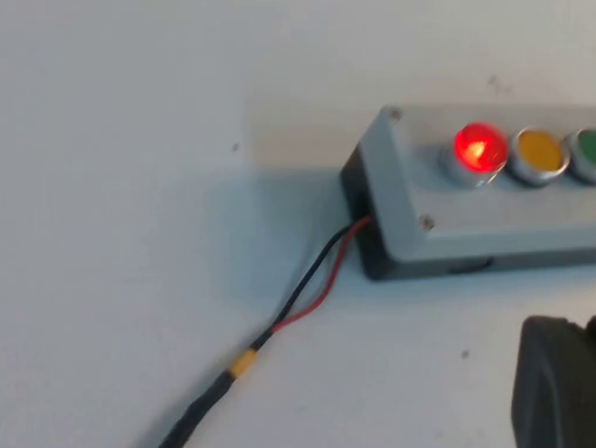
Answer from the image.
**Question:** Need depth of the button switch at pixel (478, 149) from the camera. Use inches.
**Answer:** 12.1 inches

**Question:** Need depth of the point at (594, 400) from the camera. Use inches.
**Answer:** 3.4 inches

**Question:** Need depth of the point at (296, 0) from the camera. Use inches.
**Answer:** 17.1 inches

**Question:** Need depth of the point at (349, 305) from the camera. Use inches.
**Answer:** 14.0 inches

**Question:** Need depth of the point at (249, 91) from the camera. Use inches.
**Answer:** 15.7 inches

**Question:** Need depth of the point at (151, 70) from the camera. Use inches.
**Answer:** 15.4 inches

